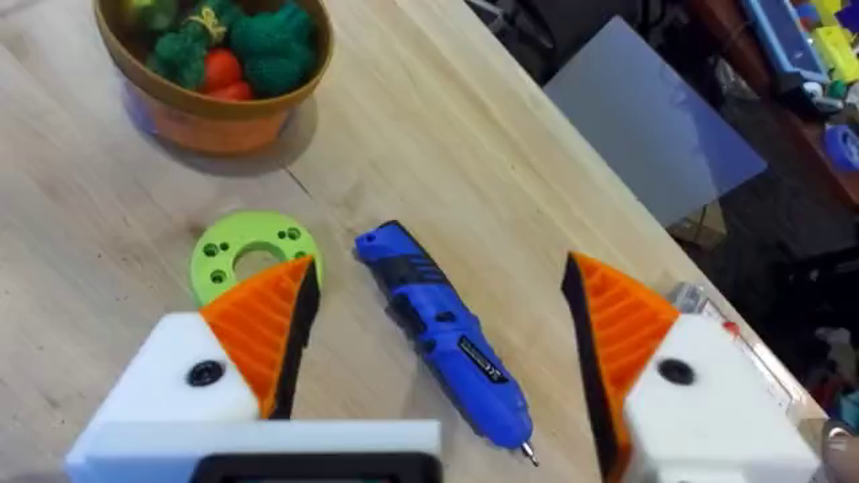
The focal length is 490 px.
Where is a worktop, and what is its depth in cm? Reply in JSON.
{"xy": [81, 269], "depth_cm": 31.3}
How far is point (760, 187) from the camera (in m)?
2.430
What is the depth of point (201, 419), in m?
0.103
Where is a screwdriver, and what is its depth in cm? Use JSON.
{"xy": [443, 329], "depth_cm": 37.3}
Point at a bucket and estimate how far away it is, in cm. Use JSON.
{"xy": [214, 114], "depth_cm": 30.0}
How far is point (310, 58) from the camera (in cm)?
34.8
